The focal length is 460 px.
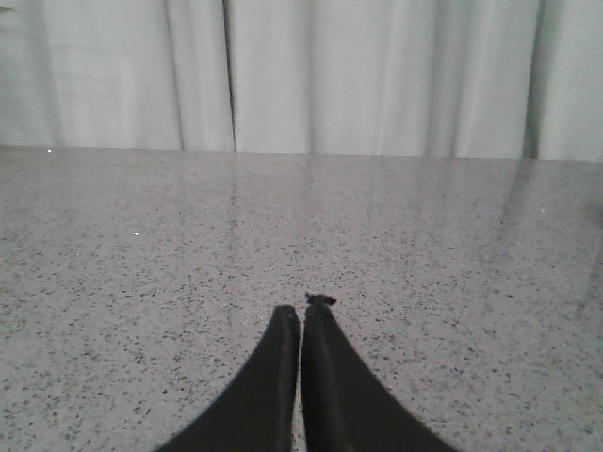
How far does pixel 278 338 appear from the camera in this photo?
93 mm

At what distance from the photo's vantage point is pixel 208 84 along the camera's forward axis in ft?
1.981

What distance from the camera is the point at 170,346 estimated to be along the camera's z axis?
0.260 m

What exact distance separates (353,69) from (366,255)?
33.8 centimetres

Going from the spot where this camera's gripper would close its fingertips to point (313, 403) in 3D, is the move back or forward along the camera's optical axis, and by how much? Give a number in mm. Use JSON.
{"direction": "back", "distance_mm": 27}

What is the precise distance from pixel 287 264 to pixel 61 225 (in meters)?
0.208

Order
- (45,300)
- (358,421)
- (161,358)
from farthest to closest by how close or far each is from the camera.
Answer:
(45,300), (161,358), (358,421)

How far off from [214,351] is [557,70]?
584 mm

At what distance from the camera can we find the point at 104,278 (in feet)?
1.071

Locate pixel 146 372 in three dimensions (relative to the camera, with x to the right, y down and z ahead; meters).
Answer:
(-0.080, 0.085, 0.241)

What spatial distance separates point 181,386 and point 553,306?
23.6 centimetres

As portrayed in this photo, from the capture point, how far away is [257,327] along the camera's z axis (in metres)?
0.277

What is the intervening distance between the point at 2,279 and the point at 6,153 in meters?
0.363

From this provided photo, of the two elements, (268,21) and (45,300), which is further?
(268,21)

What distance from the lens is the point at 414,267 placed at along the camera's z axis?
35.0 centimetres

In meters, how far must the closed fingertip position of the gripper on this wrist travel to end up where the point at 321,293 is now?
0.200

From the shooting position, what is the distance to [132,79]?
603 mm

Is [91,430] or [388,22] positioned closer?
[91,430]

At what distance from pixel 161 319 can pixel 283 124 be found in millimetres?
393

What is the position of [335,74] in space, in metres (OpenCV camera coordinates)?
(0.046, -0.180, 0.631)

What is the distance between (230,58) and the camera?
0.599 metres

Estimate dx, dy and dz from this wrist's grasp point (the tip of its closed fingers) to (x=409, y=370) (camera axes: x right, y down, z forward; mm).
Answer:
(57, 53, 129)

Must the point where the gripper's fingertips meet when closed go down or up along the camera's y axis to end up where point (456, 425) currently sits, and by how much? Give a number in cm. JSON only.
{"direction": "down", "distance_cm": 6.6}

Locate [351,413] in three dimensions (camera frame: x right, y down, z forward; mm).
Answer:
(7, 31, 70)

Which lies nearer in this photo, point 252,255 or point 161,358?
point 161,358

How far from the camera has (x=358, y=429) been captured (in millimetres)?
66

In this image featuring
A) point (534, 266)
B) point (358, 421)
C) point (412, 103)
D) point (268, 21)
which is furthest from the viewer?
point (412, 103)
